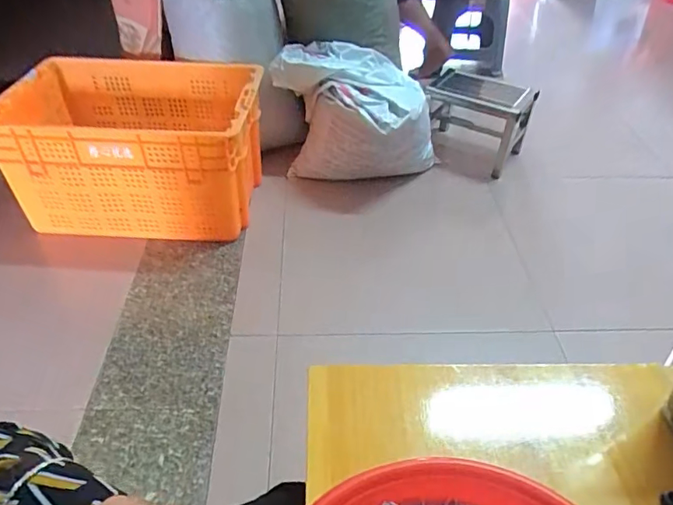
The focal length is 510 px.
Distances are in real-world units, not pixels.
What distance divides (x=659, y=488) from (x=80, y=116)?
161.6 cm

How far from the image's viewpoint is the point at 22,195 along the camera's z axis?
1220 millimetres

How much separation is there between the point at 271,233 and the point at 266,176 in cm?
18.1

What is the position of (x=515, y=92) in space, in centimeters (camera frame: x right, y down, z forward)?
(59.7, -53.3, 171.2)

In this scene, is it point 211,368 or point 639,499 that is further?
point 211,368

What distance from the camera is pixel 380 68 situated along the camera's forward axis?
1471 millimetres

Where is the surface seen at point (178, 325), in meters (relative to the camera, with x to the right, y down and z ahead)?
(-0.347, 0.162, 1.109)

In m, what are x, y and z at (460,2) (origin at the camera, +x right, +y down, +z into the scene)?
(0.601, -1.211, 2.514)

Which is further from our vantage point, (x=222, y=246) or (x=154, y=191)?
(x=222, y=246)

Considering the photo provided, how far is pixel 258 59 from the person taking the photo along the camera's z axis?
1.457m

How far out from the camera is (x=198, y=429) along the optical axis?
3.026 ft

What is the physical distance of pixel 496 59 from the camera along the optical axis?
2448mm

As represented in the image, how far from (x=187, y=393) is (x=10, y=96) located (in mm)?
828

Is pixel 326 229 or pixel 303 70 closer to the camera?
pixel 303 70

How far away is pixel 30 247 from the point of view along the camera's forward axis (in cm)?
163.2

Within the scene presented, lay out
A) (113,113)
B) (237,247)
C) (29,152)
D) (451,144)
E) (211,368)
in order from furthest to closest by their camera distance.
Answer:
(451,144) > (113,113) > (237,247) > (29,152) > (211,368)

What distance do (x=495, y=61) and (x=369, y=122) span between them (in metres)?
1.419

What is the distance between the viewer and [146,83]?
1380 mm

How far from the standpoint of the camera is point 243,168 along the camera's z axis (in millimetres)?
1244

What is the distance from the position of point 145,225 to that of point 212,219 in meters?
0.183

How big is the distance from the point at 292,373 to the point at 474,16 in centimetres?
216.0

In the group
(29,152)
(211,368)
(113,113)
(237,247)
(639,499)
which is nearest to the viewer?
(639,499)

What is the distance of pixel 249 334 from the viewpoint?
1095 mm
